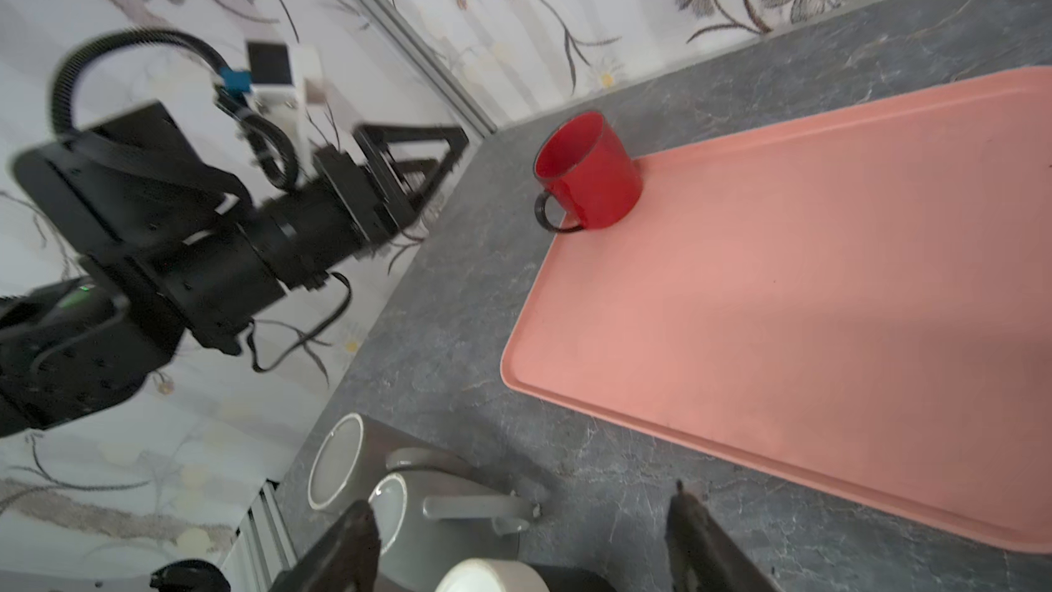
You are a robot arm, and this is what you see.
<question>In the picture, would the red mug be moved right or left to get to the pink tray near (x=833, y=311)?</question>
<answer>Right.</answer>
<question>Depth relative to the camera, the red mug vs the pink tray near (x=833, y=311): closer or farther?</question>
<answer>Farther.</answer>
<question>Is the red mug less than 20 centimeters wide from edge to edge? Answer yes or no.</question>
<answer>Yes.</answer>
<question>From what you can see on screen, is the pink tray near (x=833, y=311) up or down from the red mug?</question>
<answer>Down.</answer>
